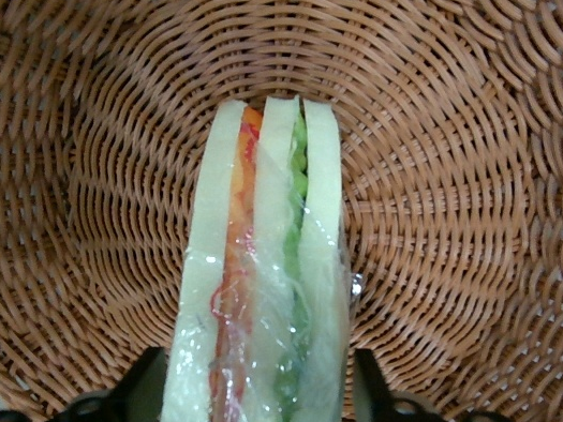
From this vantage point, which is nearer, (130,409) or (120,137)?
(130,409)

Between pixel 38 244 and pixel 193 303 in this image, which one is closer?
pixel 193 303

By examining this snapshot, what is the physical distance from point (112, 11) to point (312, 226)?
12.7 centimetres

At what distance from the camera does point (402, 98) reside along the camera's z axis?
0.566 feet

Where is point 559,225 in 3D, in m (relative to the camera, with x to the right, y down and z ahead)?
(0.111, 0.006, 0.162)

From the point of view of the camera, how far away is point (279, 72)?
18.0 centimetres

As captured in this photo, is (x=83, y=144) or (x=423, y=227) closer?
(x=423, y=227)

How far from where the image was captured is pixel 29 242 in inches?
7.96

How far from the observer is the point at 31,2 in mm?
163

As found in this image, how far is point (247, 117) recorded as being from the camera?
0.157m

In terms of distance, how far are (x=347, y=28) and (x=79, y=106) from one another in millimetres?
127

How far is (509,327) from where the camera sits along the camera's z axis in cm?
17.8

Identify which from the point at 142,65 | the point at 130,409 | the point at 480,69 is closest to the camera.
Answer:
the point at 130,409

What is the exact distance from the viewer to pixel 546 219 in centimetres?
16.7

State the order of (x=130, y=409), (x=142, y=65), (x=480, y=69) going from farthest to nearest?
(x=142, y=65) → (x=480, y=69) → (x=130, y=409)

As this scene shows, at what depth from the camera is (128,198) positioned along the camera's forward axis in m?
0.205

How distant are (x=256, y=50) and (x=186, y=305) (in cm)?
11.2

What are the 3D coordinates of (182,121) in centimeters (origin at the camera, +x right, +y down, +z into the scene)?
(-4.4, -4.0, 19.1)

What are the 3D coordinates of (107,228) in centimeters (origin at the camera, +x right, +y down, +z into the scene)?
(-8.6, 0.9, 20.8)

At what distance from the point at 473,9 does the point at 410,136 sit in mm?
51

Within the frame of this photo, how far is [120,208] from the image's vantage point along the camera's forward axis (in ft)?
0.675

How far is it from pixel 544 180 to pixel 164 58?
0.169m
